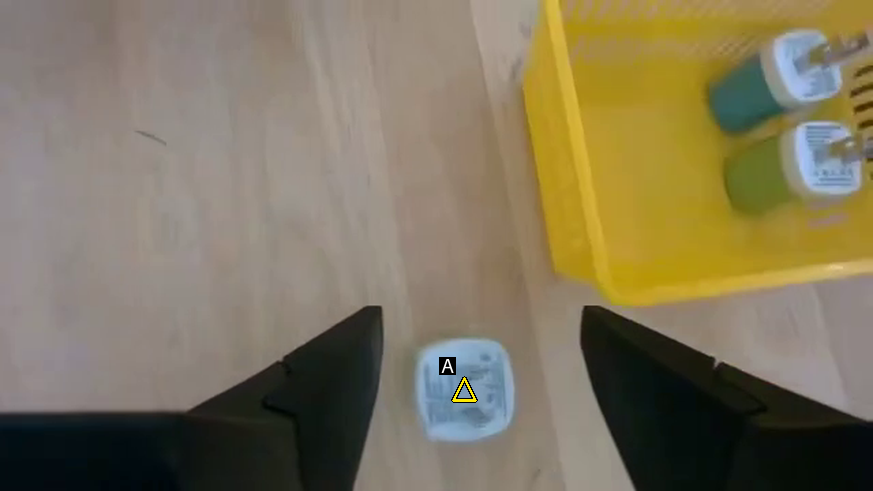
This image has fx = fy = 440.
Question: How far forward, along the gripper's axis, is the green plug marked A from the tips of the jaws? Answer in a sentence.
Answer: The green plug marked A lies ahead of the gripper tips, along the gripper axis, by 1.1 in.

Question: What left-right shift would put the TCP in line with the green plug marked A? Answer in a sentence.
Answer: The lateral offset of the green plug marked A from the gripper fingertips is 0.1 in left.

